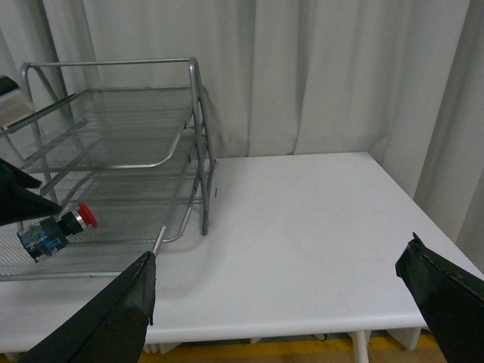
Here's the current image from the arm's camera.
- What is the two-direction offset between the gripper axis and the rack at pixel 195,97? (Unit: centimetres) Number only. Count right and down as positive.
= (-8.6, 5.4)
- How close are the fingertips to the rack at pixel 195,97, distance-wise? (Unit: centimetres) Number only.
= 43.5
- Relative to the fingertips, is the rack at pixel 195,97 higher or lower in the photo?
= higher
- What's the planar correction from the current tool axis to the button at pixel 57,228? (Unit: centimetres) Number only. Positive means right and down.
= (-22.6, 14.9)
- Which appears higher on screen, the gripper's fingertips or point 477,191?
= point 477,191
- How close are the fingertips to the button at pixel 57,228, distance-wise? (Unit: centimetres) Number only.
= 33.8
